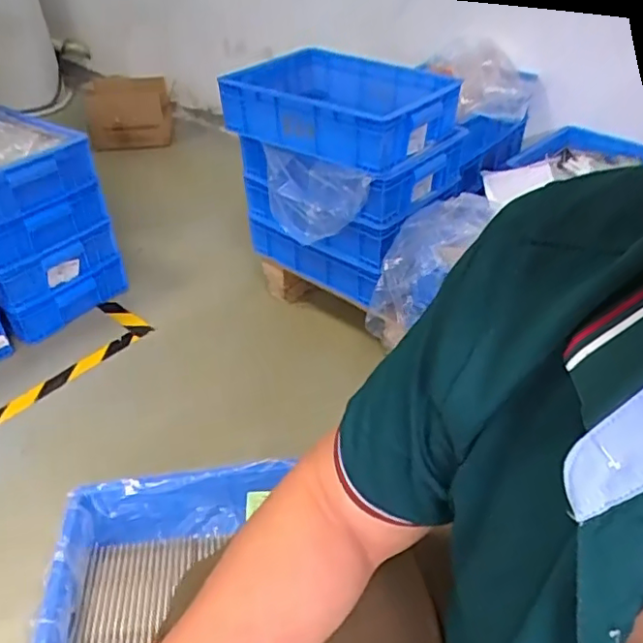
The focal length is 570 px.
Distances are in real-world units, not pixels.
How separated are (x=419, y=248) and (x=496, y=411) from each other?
0.765 metres

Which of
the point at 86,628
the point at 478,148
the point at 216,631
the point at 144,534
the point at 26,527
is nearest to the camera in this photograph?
the point at 216,631

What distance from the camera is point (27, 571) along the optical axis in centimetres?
111.8

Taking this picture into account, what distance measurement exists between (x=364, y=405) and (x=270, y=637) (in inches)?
5.86

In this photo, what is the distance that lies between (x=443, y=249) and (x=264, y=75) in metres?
0.481

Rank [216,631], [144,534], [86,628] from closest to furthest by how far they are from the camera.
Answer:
[216,631]
[86,628]
[144,534]

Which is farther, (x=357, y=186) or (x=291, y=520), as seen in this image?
(x=357, y=186)

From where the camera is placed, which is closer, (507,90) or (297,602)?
(297,602)

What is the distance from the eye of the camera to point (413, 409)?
299 mm

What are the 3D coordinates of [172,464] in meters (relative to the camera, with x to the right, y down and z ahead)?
(-0.358, 0.344, 1.380)

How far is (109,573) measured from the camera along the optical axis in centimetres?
87.2

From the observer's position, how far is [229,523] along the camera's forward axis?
0.961 metres

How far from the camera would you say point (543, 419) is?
0.235 metres

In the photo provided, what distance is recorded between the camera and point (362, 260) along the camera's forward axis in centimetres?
113.1

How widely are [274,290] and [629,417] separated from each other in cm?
120.0

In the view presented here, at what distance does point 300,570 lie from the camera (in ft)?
1.180

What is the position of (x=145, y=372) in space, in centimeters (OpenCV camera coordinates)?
(-40.9, 11.8, 133.3)

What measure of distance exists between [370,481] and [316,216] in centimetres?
80.6

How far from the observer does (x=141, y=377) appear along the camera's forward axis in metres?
1.324

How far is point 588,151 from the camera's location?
53.08 inches

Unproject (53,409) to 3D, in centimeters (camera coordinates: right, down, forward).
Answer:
(-54.7, 17.9, 117.1)

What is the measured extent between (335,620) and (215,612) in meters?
0.085

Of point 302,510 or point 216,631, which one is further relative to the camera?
point 302,510
